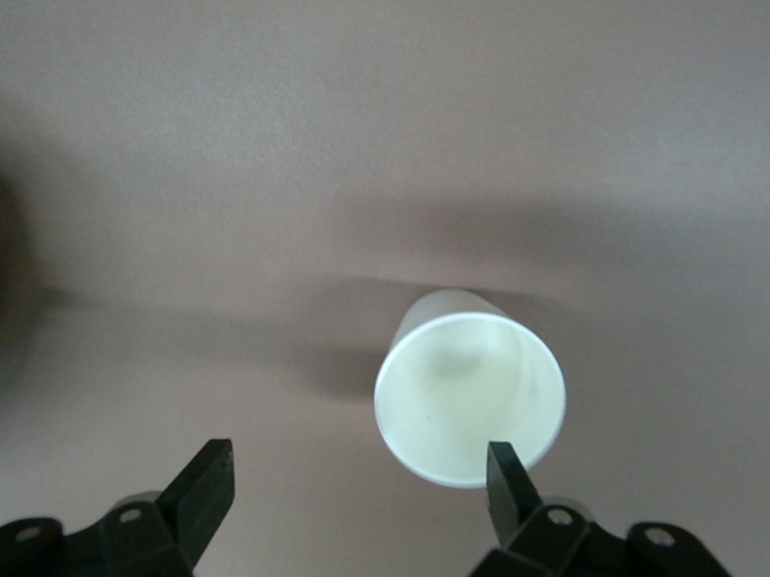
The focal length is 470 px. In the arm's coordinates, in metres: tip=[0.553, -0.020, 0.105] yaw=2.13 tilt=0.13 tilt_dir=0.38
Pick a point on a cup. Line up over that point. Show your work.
Cup: at (469, 379)
Spot straight below the gripper: (375, 359)
Gap right in the image: about 0.054 m
Gap up in the image: about -0.010 m
Image right, in the arm's axes = (cos(yaw), sin(yaw)) = (cos(2.13), sin(2.13)) = (-0.531, 0.848)
Image up, in the arm's axes = (-sin(yaw), cos(yaw)) = (-0.848, -0.531)
Move = gap right * image right + gap up * image up = 0.054 * (-0.531, 0.848) + (-0.010) * (-0.848, -0.531) = (-0.020, 0.051) m
Goal = tip + move = (0.553, -0.020) + (-0.020, 0.051) = (0.533, 0.031) m
Length of the move = sqrt((-0.020)^2 + 0.051^2) = 0.055 m
Lined up before the move (within 0.02 m)? 0.055 >= 0.02, so no
